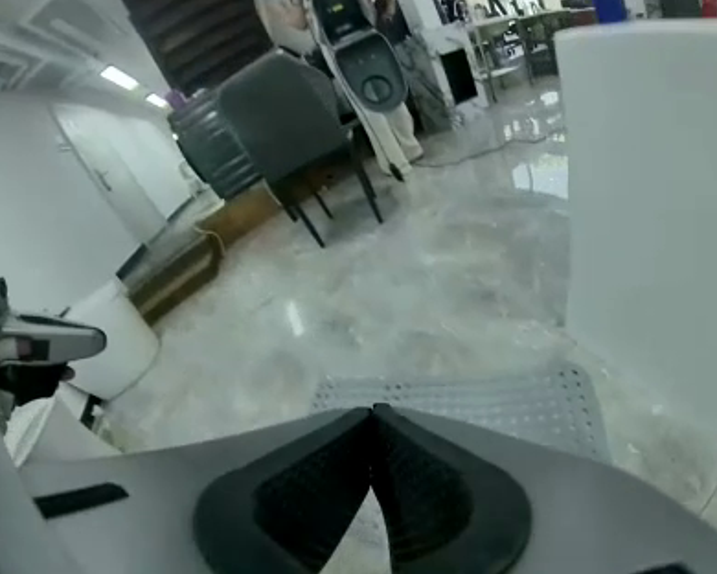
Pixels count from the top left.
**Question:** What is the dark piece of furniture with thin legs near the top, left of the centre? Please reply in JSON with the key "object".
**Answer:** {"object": "chair"}

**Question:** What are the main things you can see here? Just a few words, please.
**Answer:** Chair, door, mat with holes, shiny floor, people, ceiling lights, gripper

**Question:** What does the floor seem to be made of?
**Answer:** It looks like polished marble or glossy stone-look tile.

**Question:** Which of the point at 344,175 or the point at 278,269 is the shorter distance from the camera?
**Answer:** The point at 278,269.

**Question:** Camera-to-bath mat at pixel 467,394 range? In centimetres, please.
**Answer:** Around 55.2 cm.

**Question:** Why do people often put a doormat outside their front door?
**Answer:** It lets people wipe dirt and water off their shoes before they come inside.

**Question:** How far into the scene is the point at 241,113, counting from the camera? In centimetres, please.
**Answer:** Around 84.3 cm.

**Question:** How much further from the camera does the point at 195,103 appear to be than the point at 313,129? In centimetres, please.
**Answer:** Around 79.0 cm.

